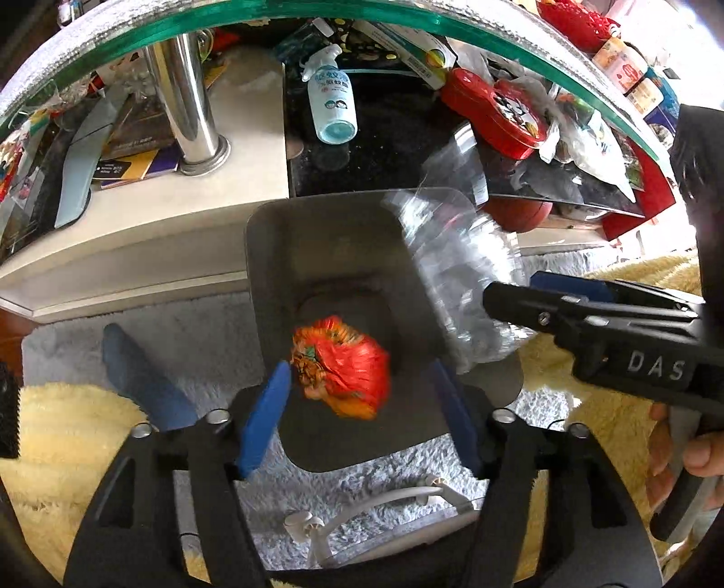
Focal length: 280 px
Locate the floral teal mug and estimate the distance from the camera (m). I can't spot any floral teal mug.
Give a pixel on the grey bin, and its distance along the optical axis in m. (271, 253), 0.184 m
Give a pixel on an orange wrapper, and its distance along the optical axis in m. (343, 367), 0.144 m
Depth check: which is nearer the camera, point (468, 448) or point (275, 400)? Point (468, 448).
